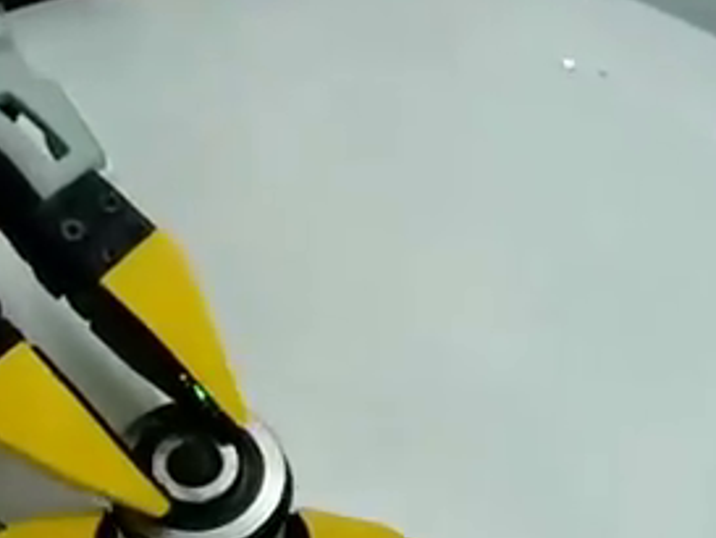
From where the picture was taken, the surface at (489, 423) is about 6in away.
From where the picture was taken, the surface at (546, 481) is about 6in away.
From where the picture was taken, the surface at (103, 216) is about 4in away.
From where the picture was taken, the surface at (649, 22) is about 28in away.
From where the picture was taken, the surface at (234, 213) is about 9in away.
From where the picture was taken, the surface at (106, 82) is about 12in away.
